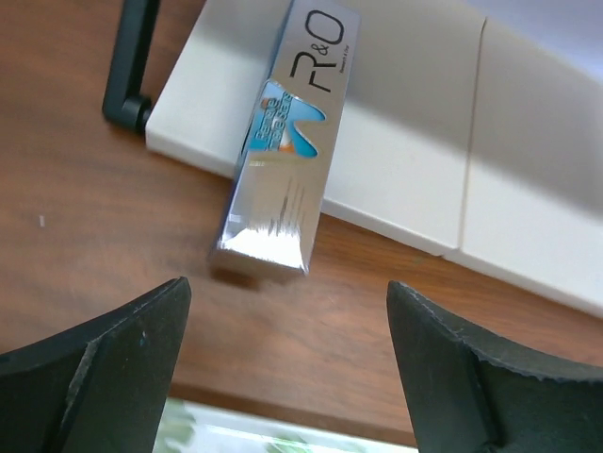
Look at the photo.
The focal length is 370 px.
the surface at [154, 229] range from camera = 23 cm.
3D dist the surface at [167, 278] to the surface at [43, 316] = 7 cm.
the surface at [43, 316] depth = 20 cm.
the surface at [233, 347] camera range = 23 cm.
estimated depth of the surface at [115, 305] = 21 cm.
range the surface at [291, 163] to the surface at [154, 229] = 10 cm.
